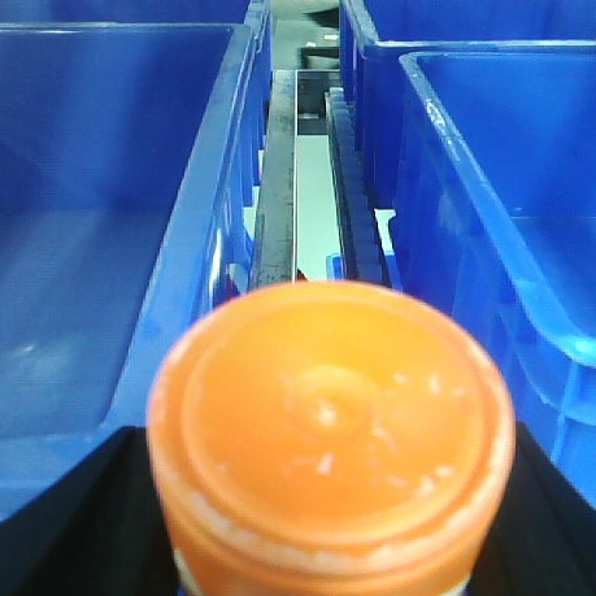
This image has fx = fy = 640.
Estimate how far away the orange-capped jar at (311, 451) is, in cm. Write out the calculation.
Actual size: about 4.7 cm
Edges: (149, 451), (514, 451)
Size in pixels = 514 - 149 = 365 px
Depth = focal length * actual size / size in pixels = 640 * 4.7 / 365 = 8.2 cm
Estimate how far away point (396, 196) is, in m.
0.575
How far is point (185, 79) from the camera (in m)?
0.526
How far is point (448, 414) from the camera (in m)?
0.084
